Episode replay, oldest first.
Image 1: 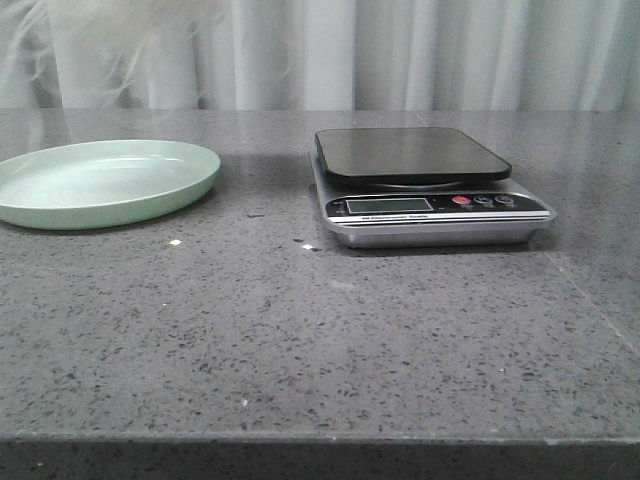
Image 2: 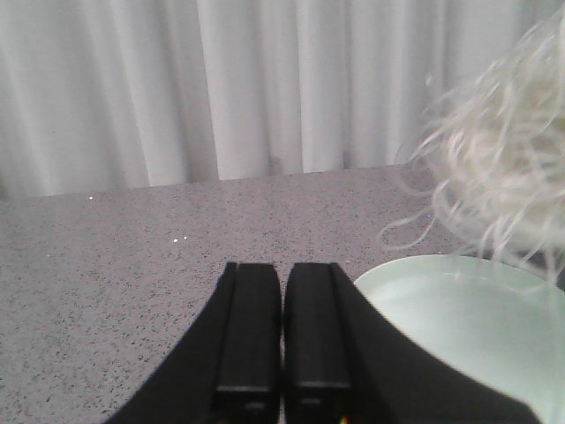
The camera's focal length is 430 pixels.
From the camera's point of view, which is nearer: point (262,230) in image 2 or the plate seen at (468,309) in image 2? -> plate seen at (468,309) in image 2
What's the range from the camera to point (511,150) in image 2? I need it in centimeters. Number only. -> 26.3
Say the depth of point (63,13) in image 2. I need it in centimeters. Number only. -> 60.4
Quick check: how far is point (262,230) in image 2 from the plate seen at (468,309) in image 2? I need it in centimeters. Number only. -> 24.8
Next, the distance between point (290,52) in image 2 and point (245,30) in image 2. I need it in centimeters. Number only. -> 6.9
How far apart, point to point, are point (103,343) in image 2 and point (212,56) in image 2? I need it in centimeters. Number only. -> 40.1
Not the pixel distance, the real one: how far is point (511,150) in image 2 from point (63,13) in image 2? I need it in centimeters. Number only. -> 60.1
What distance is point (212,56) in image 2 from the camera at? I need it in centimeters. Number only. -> 60.8
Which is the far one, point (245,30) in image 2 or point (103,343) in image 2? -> point (245,30) in image 2
